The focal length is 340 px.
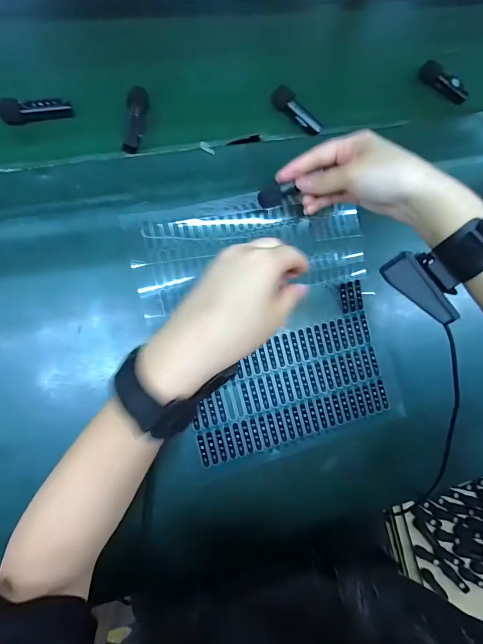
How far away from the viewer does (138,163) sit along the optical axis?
0.341 meters

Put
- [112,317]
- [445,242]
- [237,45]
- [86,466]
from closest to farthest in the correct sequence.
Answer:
[86,466]
[445,242]
[112,317]
[237,45]

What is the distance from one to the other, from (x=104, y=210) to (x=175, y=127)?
0.126 m

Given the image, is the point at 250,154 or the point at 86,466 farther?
the point at 250,154

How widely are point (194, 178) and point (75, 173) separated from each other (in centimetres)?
11.4

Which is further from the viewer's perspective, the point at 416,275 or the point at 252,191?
the point at 252,191

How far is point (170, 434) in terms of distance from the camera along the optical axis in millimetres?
208

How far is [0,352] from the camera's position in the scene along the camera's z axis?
0.323 metres

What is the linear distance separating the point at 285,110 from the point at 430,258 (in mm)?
232

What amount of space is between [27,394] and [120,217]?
0.188 meters

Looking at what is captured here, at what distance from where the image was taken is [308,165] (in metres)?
0.305

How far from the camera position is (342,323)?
0.365 meters

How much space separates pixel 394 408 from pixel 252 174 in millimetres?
287

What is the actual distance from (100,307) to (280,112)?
11.36 inches

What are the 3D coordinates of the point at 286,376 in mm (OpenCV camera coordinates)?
(46, 56, 352)

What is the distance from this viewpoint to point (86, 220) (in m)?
0.321

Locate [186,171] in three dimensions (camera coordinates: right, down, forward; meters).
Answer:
(-0.055, -0.151, 0.346)

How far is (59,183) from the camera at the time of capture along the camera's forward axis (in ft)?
1.067

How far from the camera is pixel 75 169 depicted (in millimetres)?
331

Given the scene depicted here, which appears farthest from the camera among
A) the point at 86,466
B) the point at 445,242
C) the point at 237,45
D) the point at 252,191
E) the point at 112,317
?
the point at 237,45

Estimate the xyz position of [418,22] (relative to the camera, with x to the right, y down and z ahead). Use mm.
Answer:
(257, -436, 507)

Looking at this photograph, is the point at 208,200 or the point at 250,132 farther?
the point at 250,132

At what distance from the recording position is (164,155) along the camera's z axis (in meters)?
0.345
